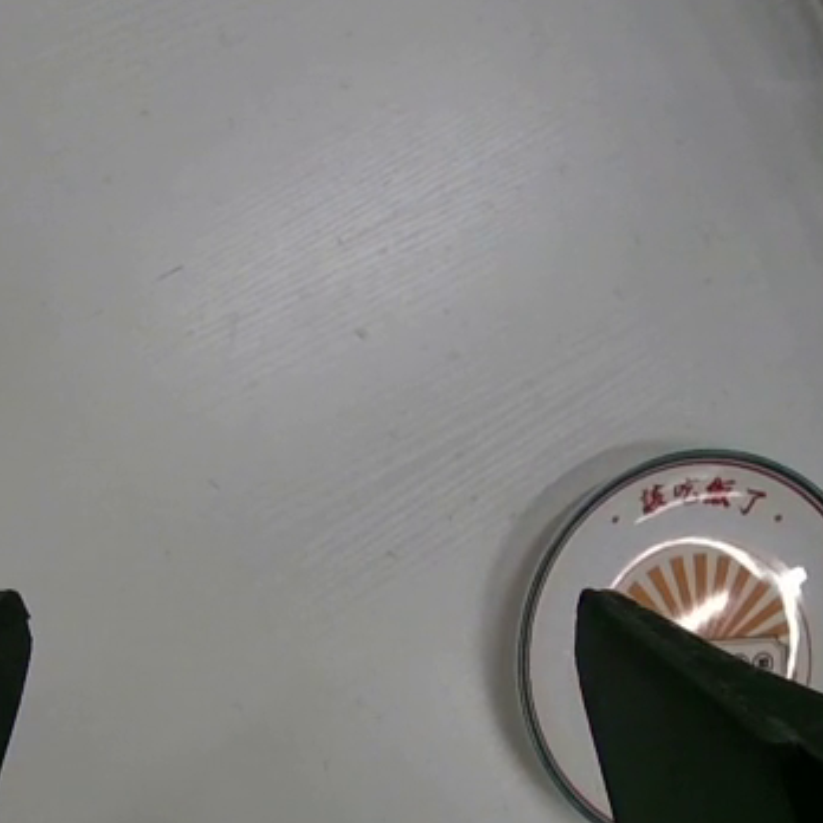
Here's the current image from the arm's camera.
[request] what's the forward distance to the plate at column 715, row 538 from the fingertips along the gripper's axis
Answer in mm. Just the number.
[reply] 170
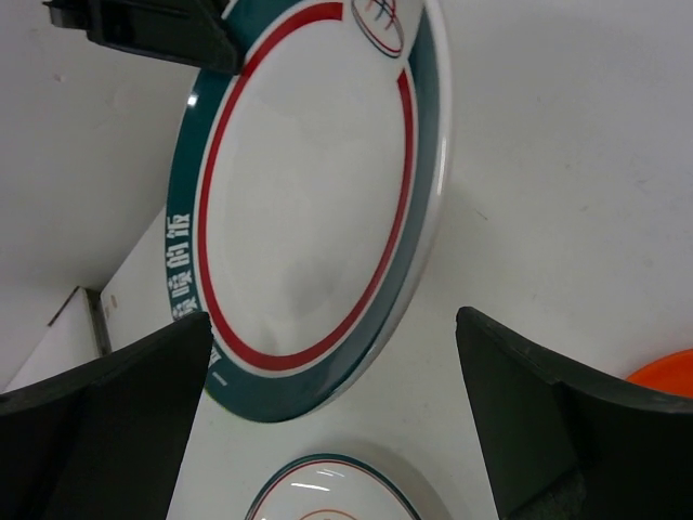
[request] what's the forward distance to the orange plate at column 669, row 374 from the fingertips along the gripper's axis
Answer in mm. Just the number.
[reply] 11
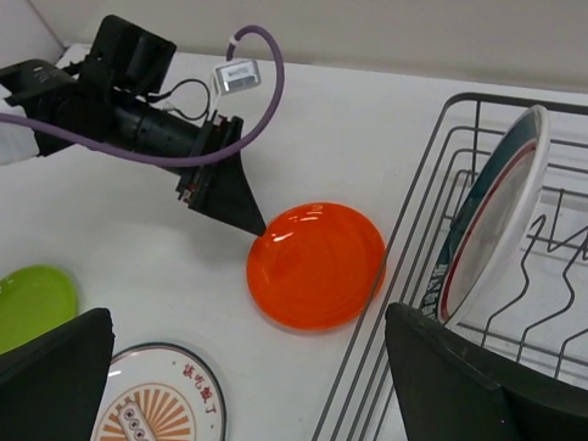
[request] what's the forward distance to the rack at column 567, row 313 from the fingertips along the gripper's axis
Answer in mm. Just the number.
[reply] 155
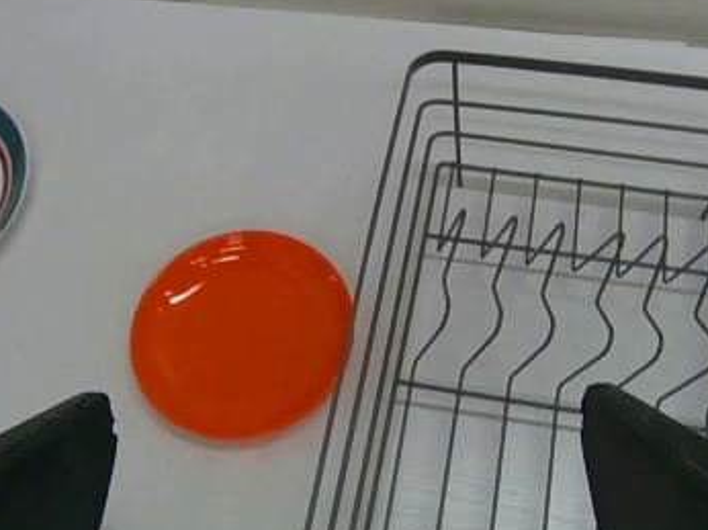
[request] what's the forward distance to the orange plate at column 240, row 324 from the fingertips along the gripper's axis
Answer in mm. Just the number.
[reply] 261
